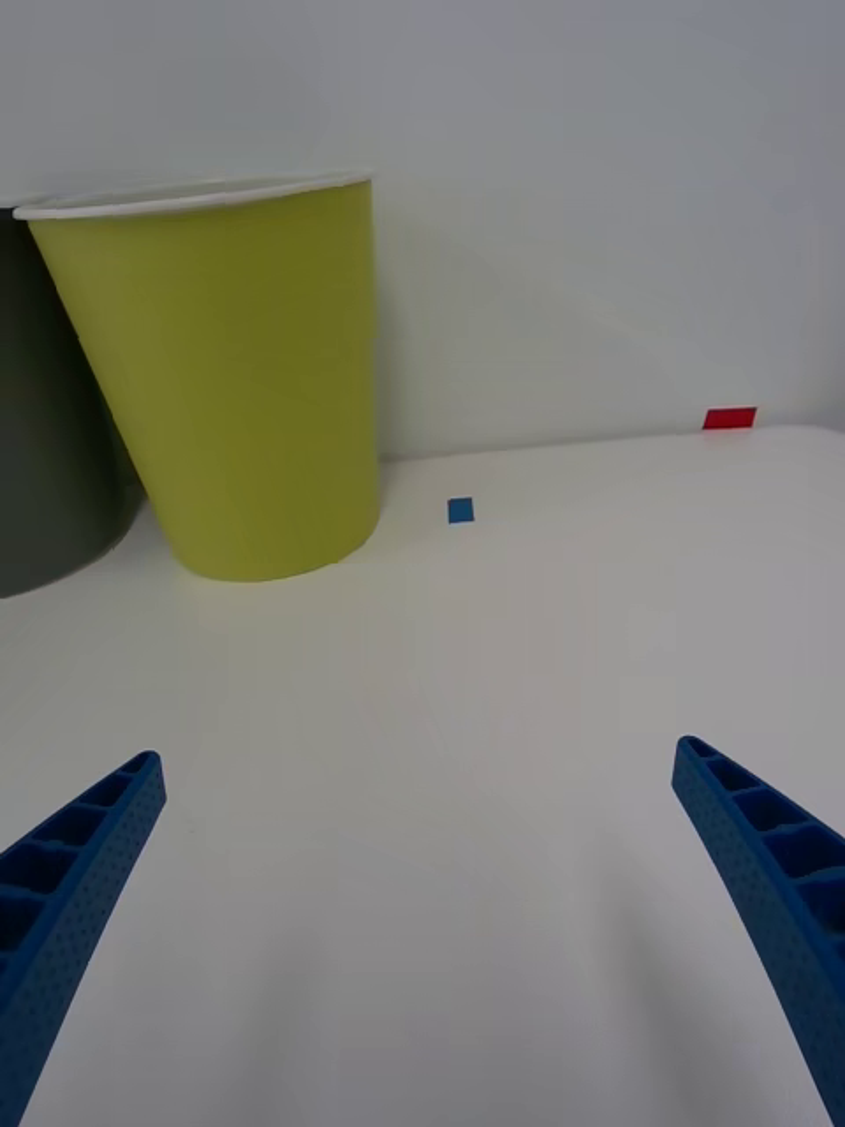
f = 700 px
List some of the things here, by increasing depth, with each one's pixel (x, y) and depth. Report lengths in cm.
yellow-green paper cup: [226, 331], 36.0 cm
dark gray cup: [64, 476], 46.4 cm
small blue square: [458, 509], 52.5 cm
small red rectangle: [738, 416], 60.8 cm

